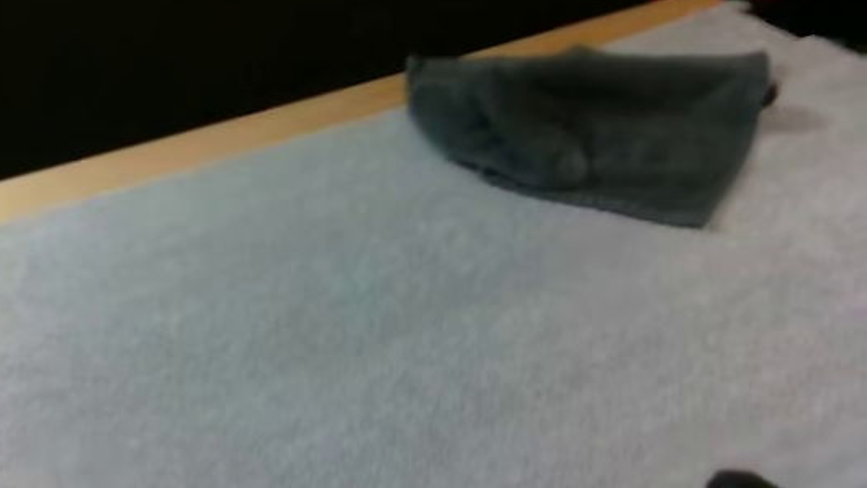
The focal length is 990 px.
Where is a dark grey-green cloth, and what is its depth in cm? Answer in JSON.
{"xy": [640, 136], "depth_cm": 68.0}
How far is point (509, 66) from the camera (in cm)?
70.5
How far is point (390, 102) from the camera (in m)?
0.759
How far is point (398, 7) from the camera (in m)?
1.119
